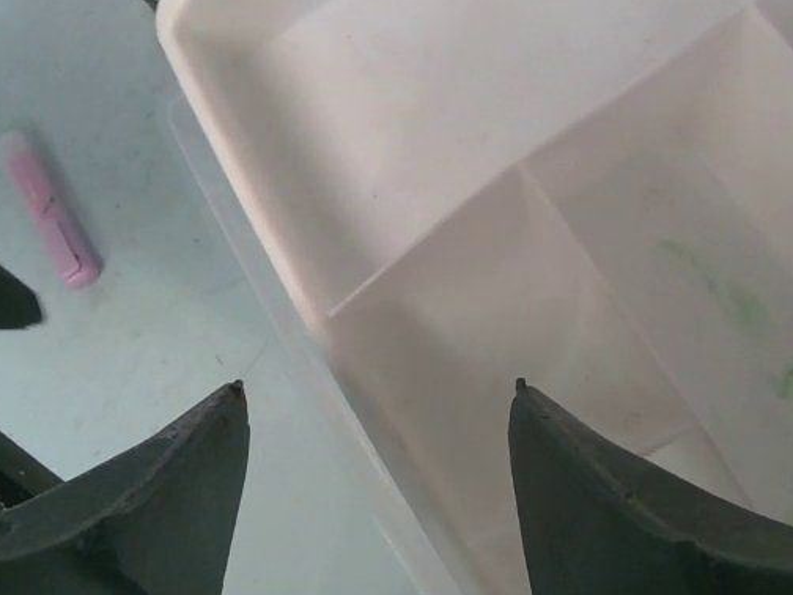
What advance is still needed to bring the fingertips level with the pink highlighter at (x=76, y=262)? 208 mm
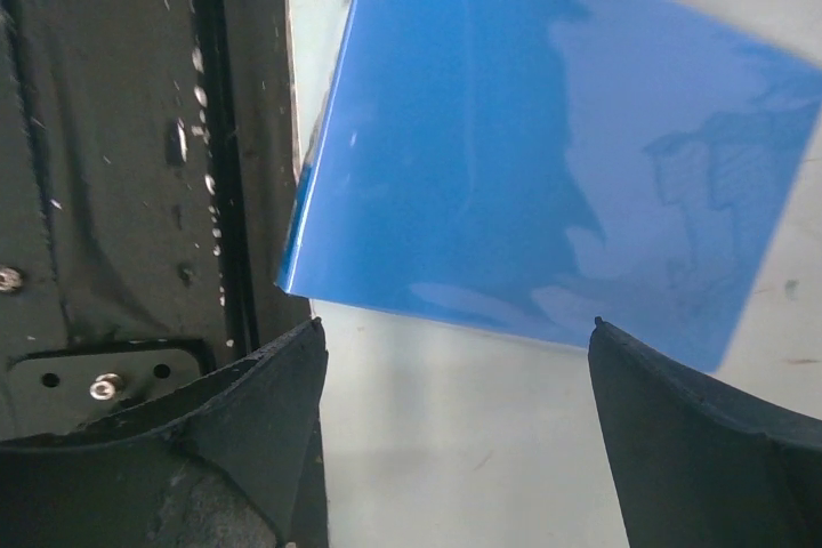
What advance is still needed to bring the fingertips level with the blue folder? 91 mm
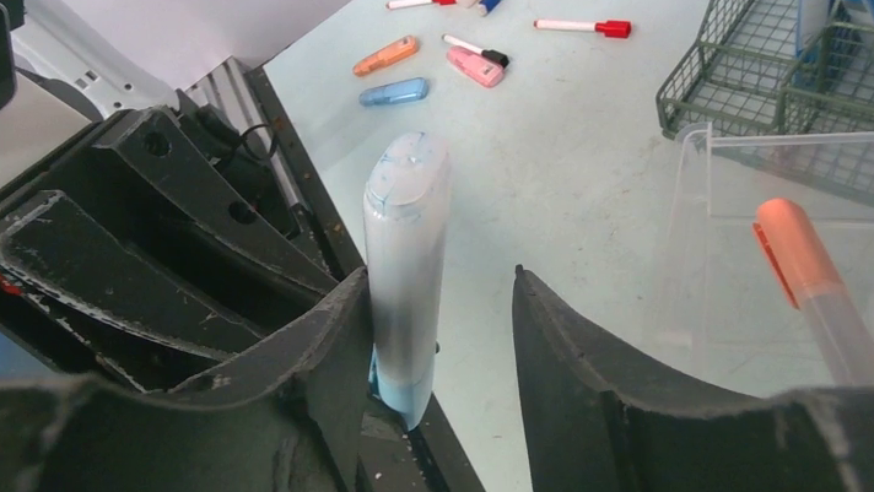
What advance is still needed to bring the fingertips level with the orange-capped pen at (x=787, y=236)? 45 mm
